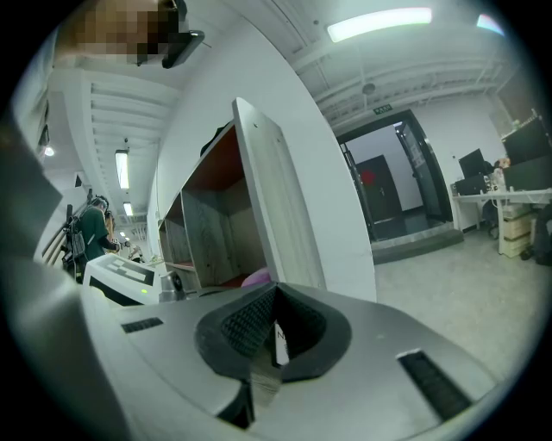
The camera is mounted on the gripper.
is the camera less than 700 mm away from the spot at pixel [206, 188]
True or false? True.
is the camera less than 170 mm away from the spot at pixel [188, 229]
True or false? False.
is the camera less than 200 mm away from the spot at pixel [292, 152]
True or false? False.
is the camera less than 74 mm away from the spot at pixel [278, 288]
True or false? False.
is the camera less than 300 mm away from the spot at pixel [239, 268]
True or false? False.
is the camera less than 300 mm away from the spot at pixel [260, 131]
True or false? True.
